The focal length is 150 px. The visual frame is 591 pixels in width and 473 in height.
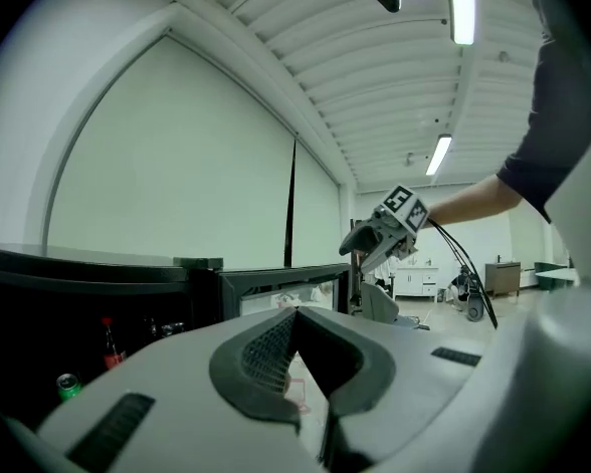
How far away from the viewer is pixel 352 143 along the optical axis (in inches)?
88.74

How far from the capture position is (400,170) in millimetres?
2822

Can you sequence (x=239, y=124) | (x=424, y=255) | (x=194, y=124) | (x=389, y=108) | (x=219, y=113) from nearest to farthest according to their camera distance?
(x=194, y=124), (x=219, y=113), (x=239, y=124), (x=389, y=108), (x=424, y=255)

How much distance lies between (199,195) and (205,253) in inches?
14.19

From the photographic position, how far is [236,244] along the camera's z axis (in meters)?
1.072

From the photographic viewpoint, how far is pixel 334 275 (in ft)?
1.274

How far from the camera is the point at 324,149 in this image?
2074 mm

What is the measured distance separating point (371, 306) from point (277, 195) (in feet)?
4.527

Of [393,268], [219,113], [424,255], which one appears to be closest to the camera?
[219,113]

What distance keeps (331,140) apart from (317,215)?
1.250 meters

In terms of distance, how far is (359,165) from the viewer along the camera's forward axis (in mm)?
2875

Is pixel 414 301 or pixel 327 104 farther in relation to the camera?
pixel 414 301

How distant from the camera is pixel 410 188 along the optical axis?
10.308 ft

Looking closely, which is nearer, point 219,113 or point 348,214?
point 219,113

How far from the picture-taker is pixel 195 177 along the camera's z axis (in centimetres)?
79.2

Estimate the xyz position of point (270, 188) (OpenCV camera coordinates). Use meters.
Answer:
(-0.234, -0.458, 1.395)

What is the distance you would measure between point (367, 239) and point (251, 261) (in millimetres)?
1018

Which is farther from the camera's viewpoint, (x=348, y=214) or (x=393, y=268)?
(x=348, y=214)

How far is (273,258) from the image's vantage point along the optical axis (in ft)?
4.670

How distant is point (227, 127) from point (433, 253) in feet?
14.063

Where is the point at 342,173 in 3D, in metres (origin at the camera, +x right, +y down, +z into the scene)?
(0.901, -1.223, 2.740)

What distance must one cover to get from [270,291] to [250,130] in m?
1.428

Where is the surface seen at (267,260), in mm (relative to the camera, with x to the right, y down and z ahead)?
(-250, 219, 1356)
